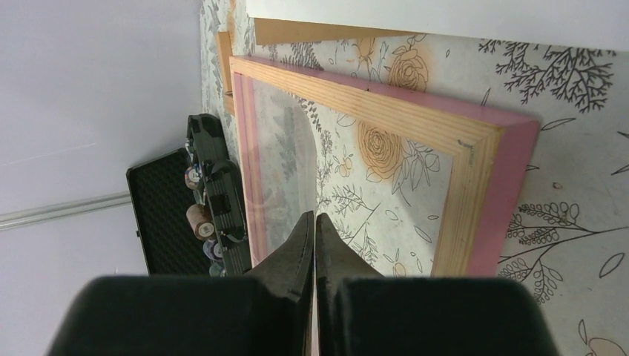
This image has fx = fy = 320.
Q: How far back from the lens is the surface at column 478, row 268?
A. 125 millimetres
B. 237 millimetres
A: A. 125 millimetres
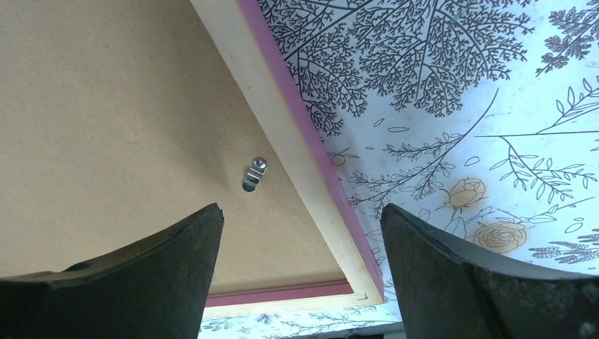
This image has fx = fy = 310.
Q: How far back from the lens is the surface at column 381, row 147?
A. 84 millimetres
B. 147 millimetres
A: B. 147 millimetres
